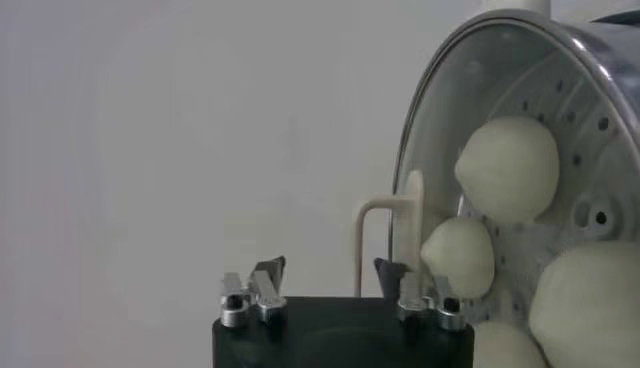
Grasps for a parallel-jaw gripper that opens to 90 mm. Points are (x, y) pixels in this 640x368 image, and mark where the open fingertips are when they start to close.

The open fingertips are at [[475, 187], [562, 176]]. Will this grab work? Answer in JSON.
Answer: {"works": true}

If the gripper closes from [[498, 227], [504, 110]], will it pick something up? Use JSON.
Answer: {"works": true}

